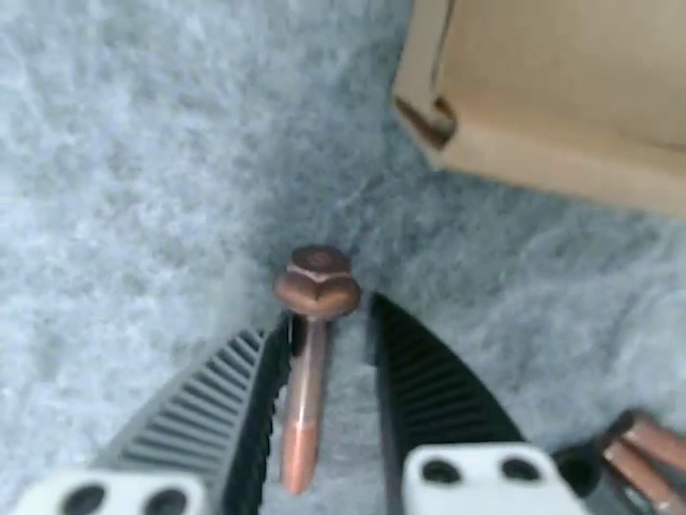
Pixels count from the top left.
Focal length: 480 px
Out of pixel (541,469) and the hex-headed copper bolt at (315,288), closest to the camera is pixel (541,469).
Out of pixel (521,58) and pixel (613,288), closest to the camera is pixel (521,58).
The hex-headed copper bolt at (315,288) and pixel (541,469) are 0.055 meters apart.
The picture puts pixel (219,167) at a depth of 0.109 meters.
